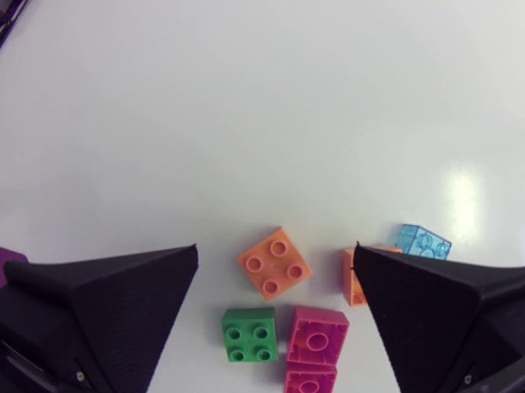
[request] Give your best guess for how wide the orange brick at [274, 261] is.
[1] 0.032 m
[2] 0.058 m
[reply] [1]
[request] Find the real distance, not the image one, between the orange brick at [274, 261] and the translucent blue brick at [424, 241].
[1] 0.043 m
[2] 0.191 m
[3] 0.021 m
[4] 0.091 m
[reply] [4]
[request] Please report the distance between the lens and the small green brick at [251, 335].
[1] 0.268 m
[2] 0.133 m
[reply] [2]
